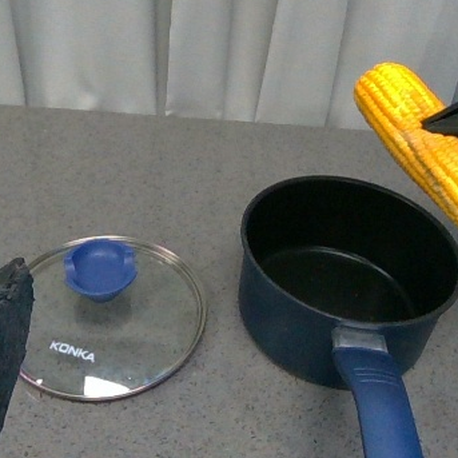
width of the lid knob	0.05 m
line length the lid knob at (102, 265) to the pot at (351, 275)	0.23 m
